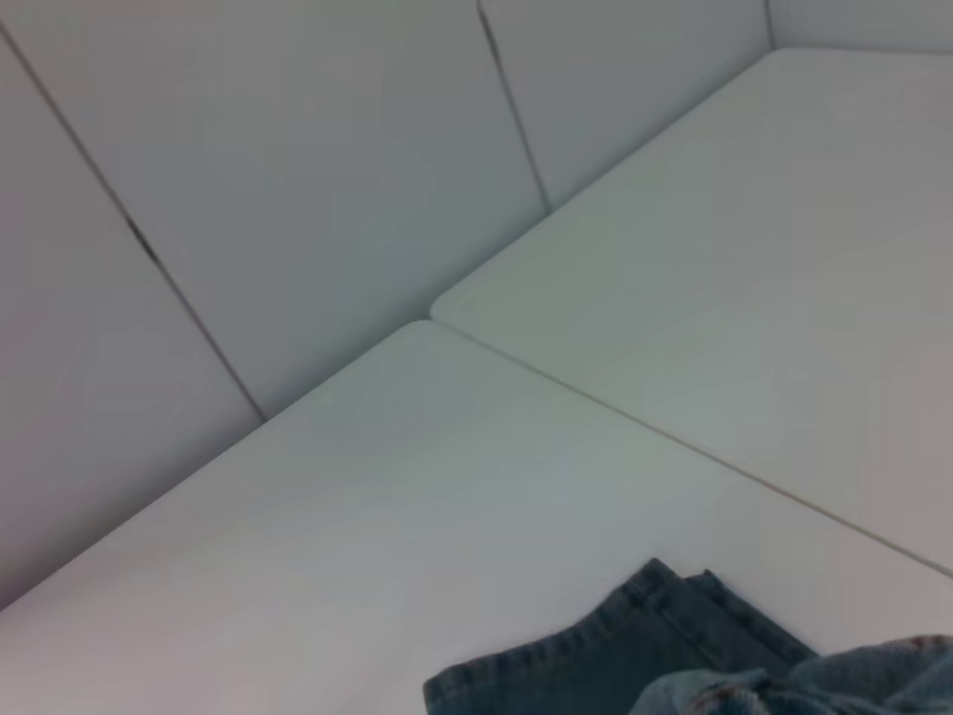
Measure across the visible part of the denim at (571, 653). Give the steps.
Physical size ≈ 20.2 cm
Endpoints: (424, 690), (752, 609)
Size in pixels = √((752 − 424)² + (690 − 609)²) = 338 px
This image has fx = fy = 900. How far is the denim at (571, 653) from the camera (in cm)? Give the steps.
Depth = focal length × physical size ÷ size in pixels = 900 × 20.2 ÷ 338 = 53.8 cm
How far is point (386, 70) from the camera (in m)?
0.809
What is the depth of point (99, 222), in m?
0.715
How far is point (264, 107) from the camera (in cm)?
75.7
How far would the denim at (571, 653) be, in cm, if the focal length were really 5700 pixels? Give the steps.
Depth = focal length × physical size ÷ size in pixels = 5700 × 20.2 ÷ 338 = 340.7 cm
